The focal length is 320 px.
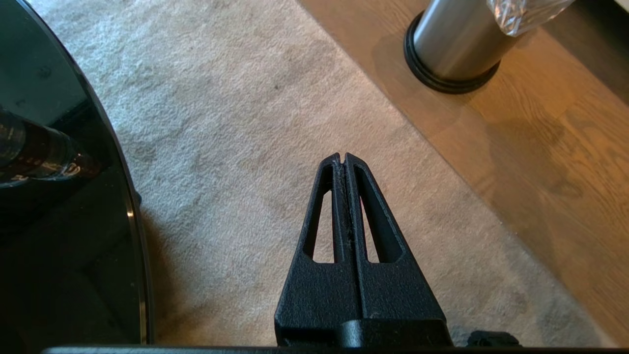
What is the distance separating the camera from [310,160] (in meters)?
0.737

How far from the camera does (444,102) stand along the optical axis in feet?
2.534

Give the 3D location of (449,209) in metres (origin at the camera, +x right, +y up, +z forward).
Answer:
(0.299, -0.057, 0.714)

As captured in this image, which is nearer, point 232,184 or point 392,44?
point 232,184

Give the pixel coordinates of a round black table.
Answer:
[59,236]

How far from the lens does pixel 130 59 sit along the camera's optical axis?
78.5 cm

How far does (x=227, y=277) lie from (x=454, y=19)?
27.31 inches

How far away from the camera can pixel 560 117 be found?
768 millimetres

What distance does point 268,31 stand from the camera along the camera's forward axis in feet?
2.631

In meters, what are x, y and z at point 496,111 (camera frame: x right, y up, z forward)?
(0.437, 0.174, 0.769)

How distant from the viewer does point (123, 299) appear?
245mm

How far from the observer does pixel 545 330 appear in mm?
668

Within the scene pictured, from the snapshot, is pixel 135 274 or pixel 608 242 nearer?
pixel 135 274

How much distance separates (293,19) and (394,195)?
506 mm

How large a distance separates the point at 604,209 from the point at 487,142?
0.972ft

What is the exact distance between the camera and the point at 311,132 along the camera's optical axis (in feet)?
2.460

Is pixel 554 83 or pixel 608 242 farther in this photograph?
pixel 554 83

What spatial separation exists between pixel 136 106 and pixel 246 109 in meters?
0.264
